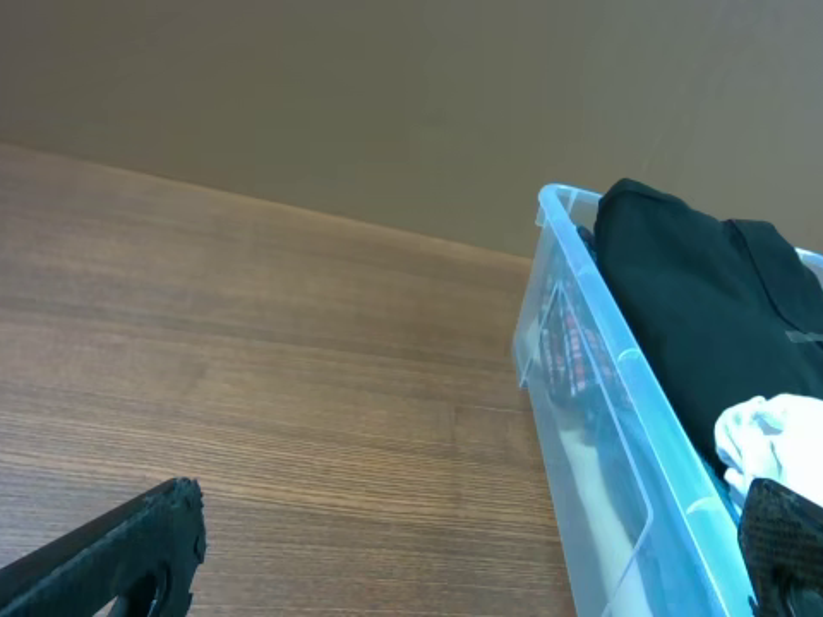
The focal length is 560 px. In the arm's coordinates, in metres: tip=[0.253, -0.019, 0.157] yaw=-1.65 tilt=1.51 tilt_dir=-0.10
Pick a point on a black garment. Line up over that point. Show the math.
Black garment: at (743, 331)
Spot straight below the gripper: below the picture
Gap right in the picture ≈ 0.183 m
Gap up in the picture ≈ 0.218 m
Picture right, in the arm's axes = (cos(yaw), sin(yaw)) = (cos(-1.65), sin(-1.65)) = (-0.079, -0.997)
Picture up, in the arm's axes = (-sin(yaw), cos(yaw)) = (0.997, -0.079)
Move = gap right × picture right + gap up × picture up = 0.183 × (-0.079, -0.997) + 0.218 × (0.997, -0.079) = (0.203, -0.200) m
Target = tip + move = (0.253, -0.019) + (0.203, -0.200) = (0.456, -0.219) m
Length of the move = √(0.203² + (-0.200)²) = 0.285 m
Already lined up (within 0.02 m)? 0.285 ≥ 0.02, so no
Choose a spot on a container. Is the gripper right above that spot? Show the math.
Container: at (648, 532)
Spot straight below the gripper: below the picture
Gap right in the picture ≈ 0.092 m
Gap up in the picture ≈ 0.075 m
Picture right, in the arm's axes = (cos(yaw), sin(yaw)) = (cos(-1.65), sin(-1.65)) = (-0.079, -0.997)
Picture up, in the arm's axes = (-sin(yaw), cos(yaw)) = (0.997, -0.079)
Move = gap right × picture right + gap up × picture up = 0.092 × (-0.079, -0.997) + 0.075 × (0.997, -0.079) = (0.068, -0.098) m
Target = tip + move = (0.253, -0.019) + (0.068, -0.098) = (0.321, -0.117) m
Length of the move = √(0.068² + (-0.098)²) = 0.119 m
Lined up (within 0.02 m)? 0.119 ≥ 0.02, so no
